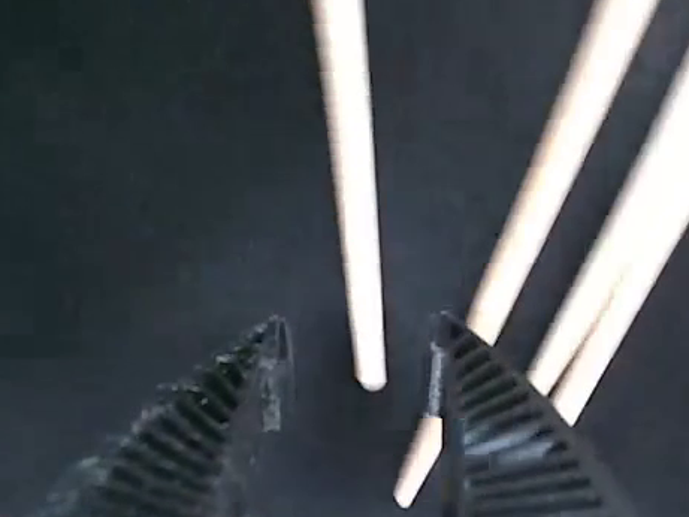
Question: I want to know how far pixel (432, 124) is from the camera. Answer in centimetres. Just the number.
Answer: 12.8

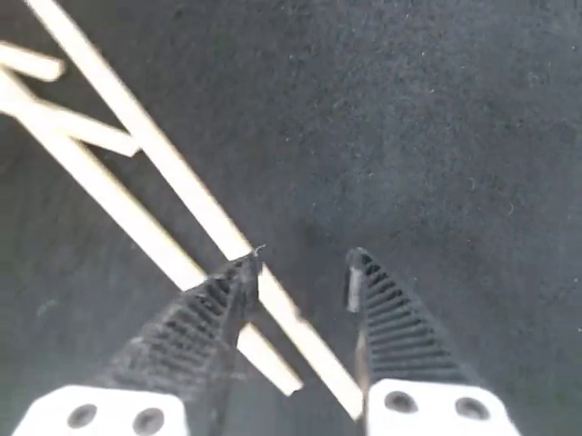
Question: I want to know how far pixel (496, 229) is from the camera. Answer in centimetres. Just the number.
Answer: 16.0

